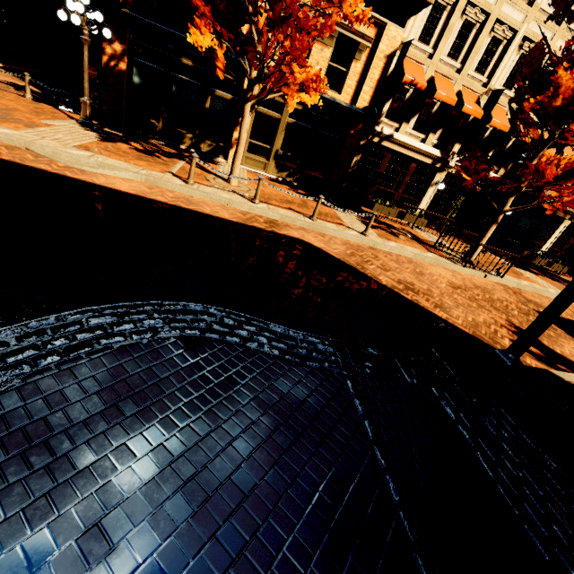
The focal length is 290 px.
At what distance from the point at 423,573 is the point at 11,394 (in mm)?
3480

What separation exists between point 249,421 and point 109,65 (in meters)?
14.4

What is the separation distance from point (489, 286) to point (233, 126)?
12244 mm

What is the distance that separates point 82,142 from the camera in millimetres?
8602

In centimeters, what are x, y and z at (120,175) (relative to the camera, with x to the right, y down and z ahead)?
(-435, -292, 751)

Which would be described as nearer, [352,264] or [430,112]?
[352,264]

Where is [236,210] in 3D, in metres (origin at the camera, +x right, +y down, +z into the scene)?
(-1.47, -2.23, 8.33)

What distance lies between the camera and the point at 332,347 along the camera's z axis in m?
4.04

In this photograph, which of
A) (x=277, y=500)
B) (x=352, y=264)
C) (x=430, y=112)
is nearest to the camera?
(x=277, y=500)

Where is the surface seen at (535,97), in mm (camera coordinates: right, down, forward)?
(8096, -6170, 9336)

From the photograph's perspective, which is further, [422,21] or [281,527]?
[422,21]

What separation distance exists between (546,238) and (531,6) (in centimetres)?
1286

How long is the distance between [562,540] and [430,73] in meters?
16.3

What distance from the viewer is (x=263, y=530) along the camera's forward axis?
6.62 feet

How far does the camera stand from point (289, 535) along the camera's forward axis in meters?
2.04

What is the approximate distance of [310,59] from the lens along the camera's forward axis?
12.0 metres

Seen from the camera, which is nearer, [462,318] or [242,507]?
[242,507]

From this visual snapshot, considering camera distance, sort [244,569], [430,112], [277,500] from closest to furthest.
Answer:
[244,569], [277,500], [430,112]

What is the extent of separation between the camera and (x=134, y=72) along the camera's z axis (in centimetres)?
1143

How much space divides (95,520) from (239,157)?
32.1 feet

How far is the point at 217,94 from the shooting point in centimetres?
1212

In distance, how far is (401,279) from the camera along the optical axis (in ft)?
26.0

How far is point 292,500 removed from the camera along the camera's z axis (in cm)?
223
